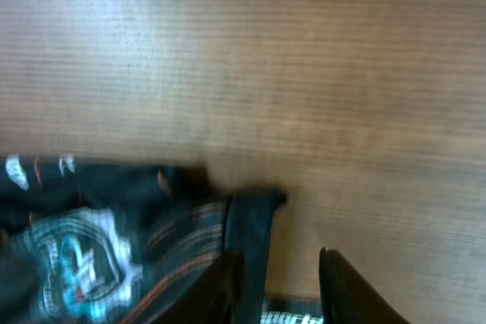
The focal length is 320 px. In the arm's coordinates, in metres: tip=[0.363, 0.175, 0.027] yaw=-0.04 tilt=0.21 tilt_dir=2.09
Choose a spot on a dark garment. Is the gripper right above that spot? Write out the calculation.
Dark garment: at (121, 230)
Spot straight below the gripper: (292, 207)
Error right in the image ≈ -0.079 m
Error up in the image ≈ -0.017 m
Image right, in the arm's axes = (cos(yaw), sin(yaw)) = (cos(-0.04), sin(-0.04)) = (0.999, -0.040)
Image up, in the arm's axes = (-sin(yaw), cos(yaw)) = (0.040, 0.999)
Move = error right × image right + error up × image up = -0.079 × (0.999, -0.040) + (-0.017) × (0.040, 0.999) = (-0.080, -0.014) m
New position = tip + move = (0.363, 0.175) + (-0.080, -0.014) = (0.283, 0.161) m
Distance to move = √((-0.080)² + (-0.014)²) = 0.081 m
Lined up (within 0.02 m)? 0.081 ≥ 0.02, so no
